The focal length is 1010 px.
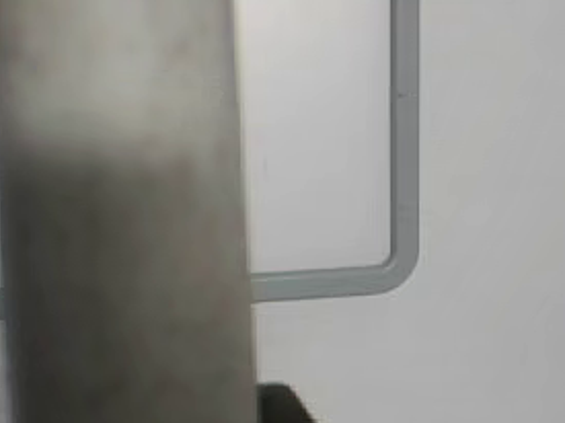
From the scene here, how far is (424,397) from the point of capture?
289mm

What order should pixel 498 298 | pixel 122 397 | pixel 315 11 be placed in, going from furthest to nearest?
1. pixel 498 298
2. pixel 315 11
3. pixel 122 397

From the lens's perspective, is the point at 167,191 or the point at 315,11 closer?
the point at 167,191

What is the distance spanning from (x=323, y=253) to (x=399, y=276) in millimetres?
22

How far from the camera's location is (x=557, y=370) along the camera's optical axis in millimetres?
296

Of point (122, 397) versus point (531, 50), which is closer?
point (122, 397)

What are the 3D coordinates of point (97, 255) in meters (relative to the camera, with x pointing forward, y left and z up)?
(0.077, 0.014, -0.003)

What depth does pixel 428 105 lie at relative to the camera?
0.278m

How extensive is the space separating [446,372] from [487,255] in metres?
0.035

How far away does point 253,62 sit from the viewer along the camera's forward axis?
0.863 ft

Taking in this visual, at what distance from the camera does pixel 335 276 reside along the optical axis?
0.899ft

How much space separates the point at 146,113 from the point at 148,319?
0.016 m

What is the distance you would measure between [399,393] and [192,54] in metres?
0.220

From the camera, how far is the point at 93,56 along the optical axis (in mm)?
77

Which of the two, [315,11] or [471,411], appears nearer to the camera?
[315,11]

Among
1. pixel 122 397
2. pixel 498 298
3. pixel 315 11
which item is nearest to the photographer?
pixel 122 397

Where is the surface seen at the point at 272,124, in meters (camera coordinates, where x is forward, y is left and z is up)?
(0.266, 0.003, 0.023)

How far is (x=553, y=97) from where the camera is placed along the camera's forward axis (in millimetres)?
286

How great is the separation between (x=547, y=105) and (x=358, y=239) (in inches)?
2.49

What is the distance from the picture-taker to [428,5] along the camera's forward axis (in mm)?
275

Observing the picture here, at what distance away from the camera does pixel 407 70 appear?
0.890 feet

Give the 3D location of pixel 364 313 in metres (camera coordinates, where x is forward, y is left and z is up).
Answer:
(0.282, -0.023, -0.028)
